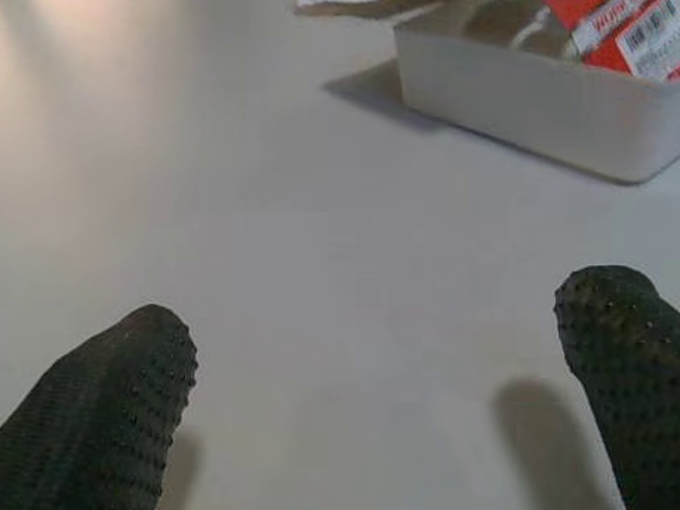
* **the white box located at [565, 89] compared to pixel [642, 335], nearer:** Pixel [642, 335]
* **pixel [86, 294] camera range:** 17cm
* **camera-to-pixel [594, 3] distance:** 17cm
